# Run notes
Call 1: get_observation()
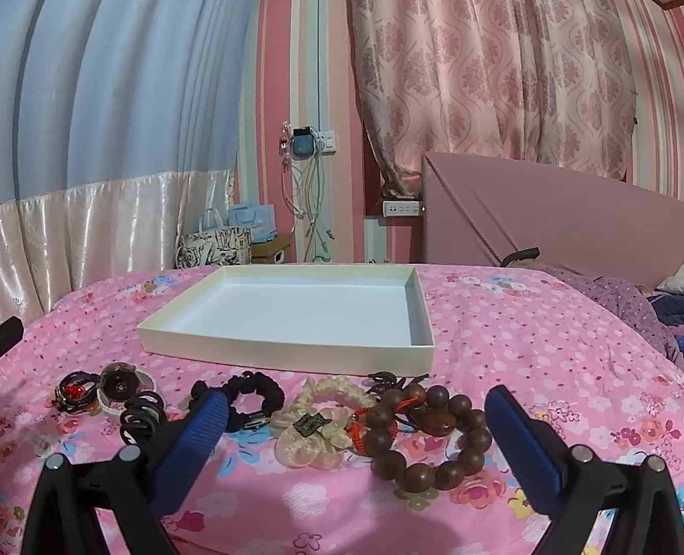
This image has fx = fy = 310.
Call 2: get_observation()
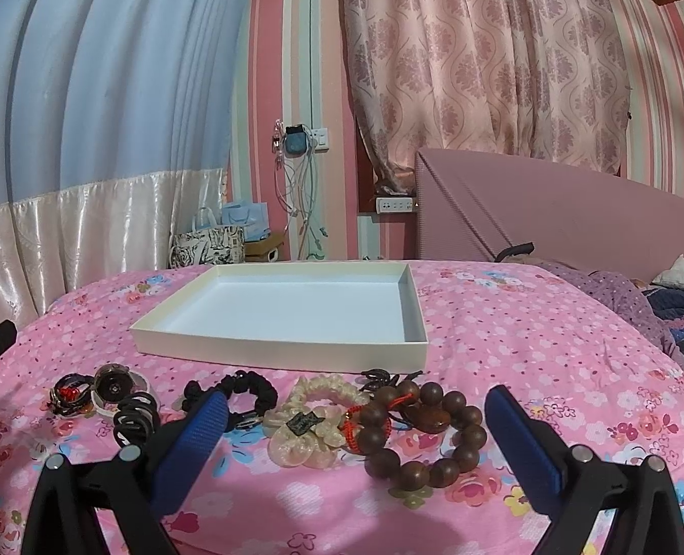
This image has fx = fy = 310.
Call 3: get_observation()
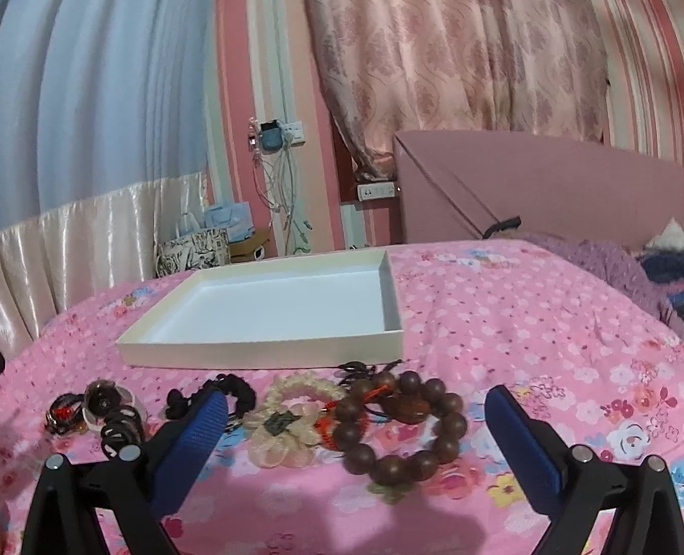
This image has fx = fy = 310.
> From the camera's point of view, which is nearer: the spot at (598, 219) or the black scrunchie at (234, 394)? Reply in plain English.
Closer: the black scrunchie at (234, 394)
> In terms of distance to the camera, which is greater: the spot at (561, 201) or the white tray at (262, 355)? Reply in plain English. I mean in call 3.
Looks like the spot at (561, 201).
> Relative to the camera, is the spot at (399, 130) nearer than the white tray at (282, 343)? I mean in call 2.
no
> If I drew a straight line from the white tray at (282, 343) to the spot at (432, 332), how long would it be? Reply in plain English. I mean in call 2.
They're about 0.17 metres apart.
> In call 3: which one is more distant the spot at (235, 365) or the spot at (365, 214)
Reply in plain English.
I think the spot at (365, 214).
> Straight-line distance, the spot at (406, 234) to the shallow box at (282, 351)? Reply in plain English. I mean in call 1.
1.06 metres
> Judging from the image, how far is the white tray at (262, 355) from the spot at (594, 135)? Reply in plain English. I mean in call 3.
Roughly 1.69 metres.
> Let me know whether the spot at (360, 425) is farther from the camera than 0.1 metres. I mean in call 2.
yes
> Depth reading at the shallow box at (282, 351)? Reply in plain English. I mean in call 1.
The shallow box at (282, 351) sits about 0.28 metres away.
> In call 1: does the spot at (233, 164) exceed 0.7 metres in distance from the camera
yes
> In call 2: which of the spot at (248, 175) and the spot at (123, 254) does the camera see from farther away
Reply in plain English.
The spot at (248, 175) is further.
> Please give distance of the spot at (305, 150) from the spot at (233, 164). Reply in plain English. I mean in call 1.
My estimate is 0.32 metres.
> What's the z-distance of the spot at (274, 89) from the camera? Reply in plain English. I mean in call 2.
Looks like 1.11 metres.
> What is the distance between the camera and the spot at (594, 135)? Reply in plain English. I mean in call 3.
About 1.03 metres.
